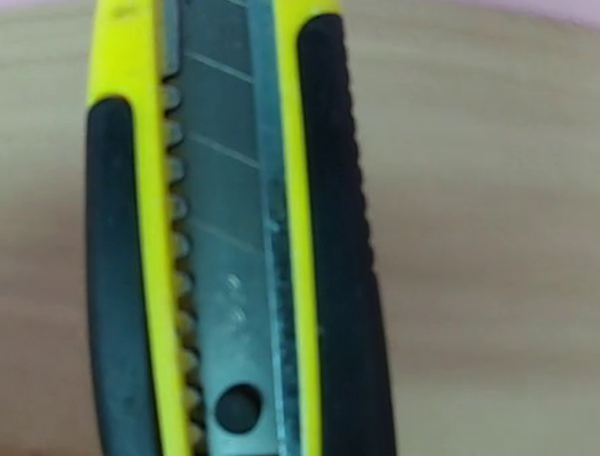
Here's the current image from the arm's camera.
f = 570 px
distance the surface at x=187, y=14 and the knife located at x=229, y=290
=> 3.5 cm
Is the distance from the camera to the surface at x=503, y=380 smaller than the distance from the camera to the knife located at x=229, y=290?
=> no
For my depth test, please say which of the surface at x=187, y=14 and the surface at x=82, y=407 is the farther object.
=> the surface at x=82, y=407
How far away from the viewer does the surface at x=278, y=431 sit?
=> 6.0 cm
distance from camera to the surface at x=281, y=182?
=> 6.4 cm
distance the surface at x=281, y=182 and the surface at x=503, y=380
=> 18.6 cm
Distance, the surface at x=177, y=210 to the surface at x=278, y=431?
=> 2.7 cm
